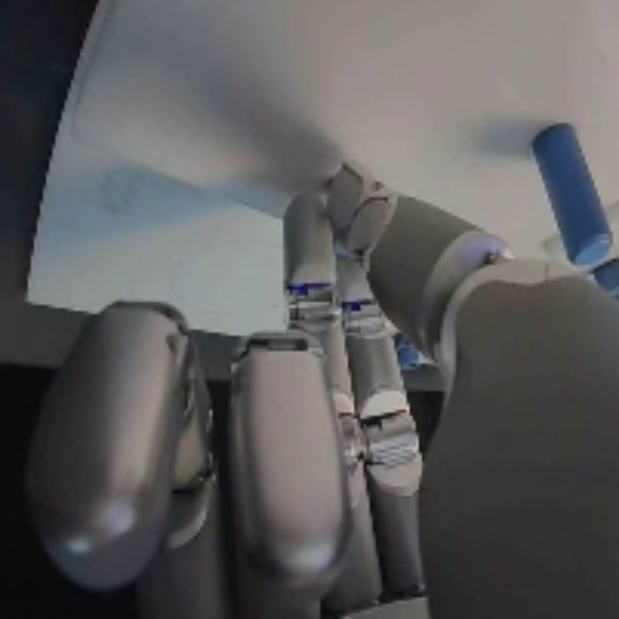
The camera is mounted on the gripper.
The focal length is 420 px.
nearer the camera? the surface at (118, 78) or the surface at (214, 152)
the surface at (118, 78)
The short blue peg at (574, 195) or the surface at (93, 164): which one is farther away from the camera?
the surface at (93, 164)
Is the surface at (417, 137) in front of the surface at (155, 250), as seen from the camera?
yes
Give me the range from the camera to the surface at (555, 127). Use mm.
115 millimetres
Compute the depth of the surface at (571, 180) in camera coordinates. Use mm.
108 millimetres
